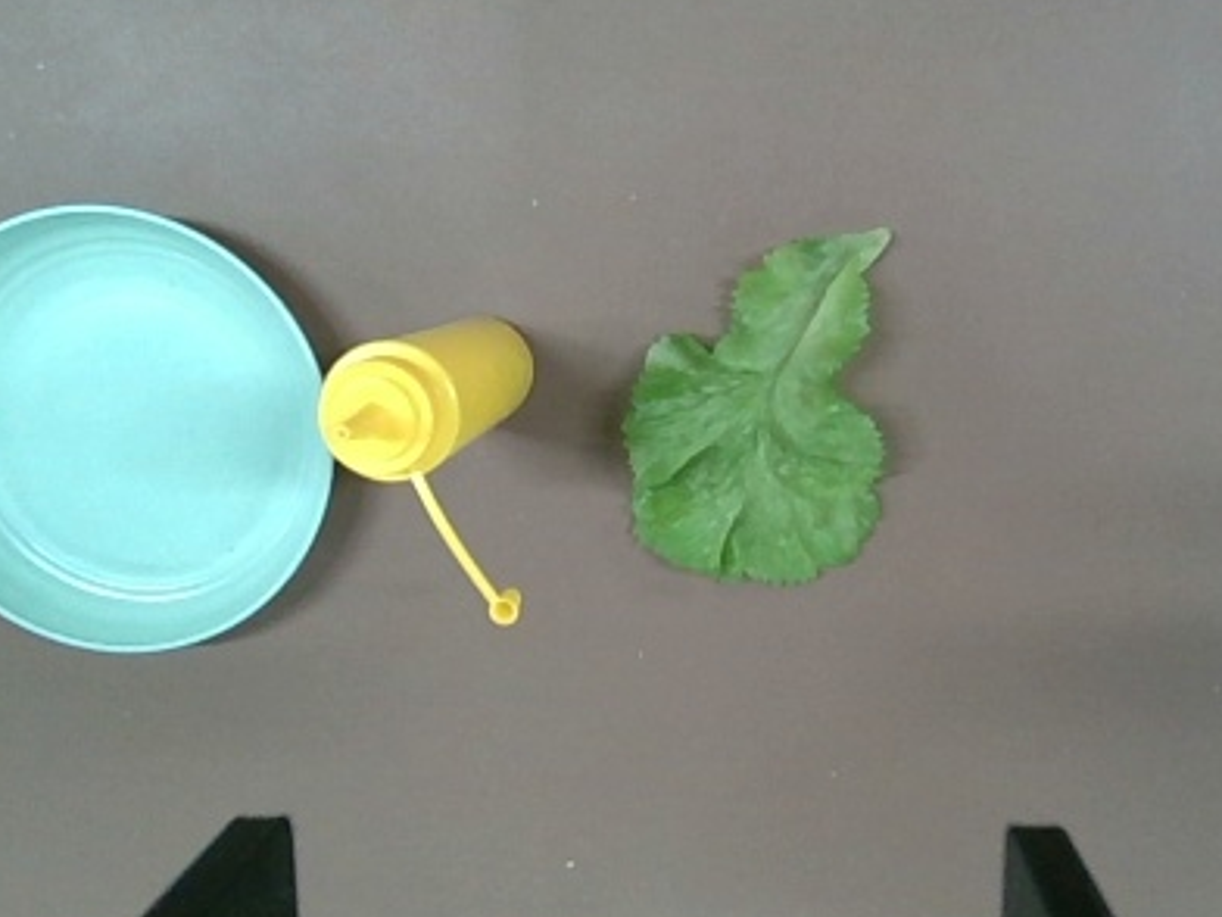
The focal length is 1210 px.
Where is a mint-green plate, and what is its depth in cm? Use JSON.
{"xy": [104, 428], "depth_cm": 54.2}
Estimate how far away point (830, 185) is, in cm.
52.3
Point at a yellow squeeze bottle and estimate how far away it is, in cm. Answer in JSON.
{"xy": [425, 400], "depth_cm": 39.2}
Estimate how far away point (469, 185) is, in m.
0.526
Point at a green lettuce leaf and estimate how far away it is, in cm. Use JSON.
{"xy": [762, 428], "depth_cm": 53.2}
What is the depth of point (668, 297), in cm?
53.2
